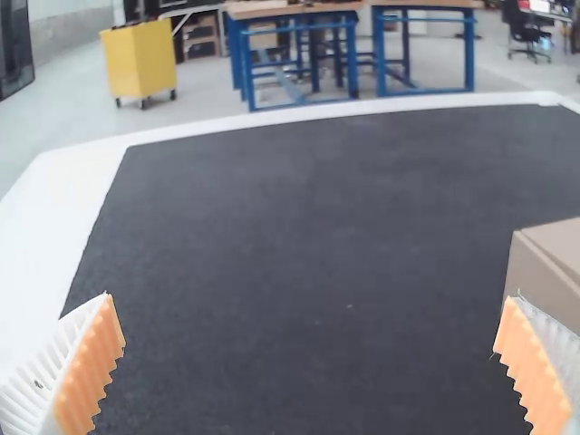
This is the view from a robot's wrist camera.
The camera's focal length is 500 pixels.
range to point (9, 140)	372.5 cm
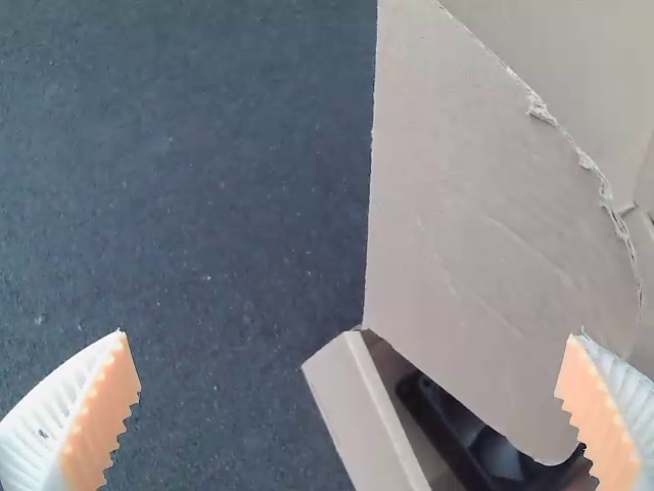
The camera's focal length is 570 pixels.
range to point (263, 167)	30.3 cm
